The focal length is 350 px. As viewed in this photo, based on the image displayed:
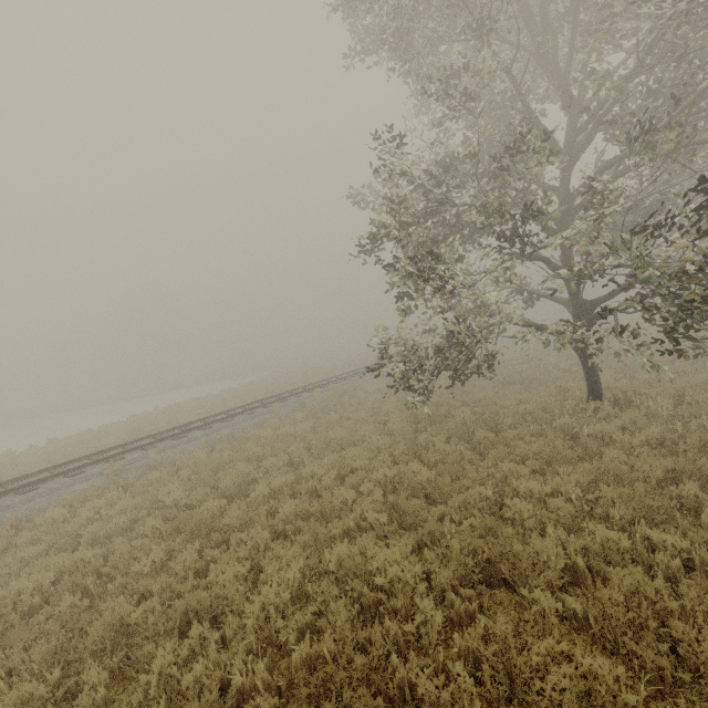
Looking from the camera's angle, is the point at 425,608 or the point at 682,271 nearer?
the point at 425,608

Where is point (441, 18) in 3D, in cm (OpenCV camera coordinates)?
(231, -881, 929)

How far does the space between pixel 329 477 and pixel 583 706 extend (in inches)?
264

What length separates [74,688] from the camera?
4.20 metres

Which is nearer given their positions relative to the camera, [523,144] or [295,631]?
[295,631]

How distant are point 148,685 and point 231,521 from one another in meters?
3.11

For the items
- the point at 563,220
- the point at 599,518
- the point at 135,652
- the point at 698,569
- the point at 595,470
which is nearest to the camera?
the point at 135,652

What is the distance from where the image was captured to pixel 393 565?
5.13 meters

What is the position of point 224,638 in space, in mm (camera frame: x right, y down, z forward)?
(-1738, 3810, 4734)

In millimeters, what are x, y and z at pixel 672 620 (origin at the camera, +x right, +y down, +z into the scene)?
(3346, 2799, 3725)

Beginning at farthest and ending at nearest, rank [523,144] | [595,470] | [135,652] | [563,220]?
[563,220], [523,144], [595,470], [135,652]

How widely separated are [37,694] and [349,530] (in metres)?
4.42

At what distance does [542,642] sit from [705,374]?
42.0ft

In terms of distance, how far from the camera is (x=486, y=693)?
141 inches

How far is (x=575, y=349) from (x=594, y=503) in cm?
582

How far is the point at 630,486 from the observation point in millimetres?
6273

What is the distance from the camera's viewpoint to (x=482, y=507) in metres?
6.83

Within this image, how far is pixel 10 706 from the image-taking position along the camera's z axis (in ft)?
12.2

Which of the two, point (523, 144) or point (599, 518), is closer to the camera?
point (599, 518)

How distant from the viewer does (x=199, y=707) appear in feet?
11.1

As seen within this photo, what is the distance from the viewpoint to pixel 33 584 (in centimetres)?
643
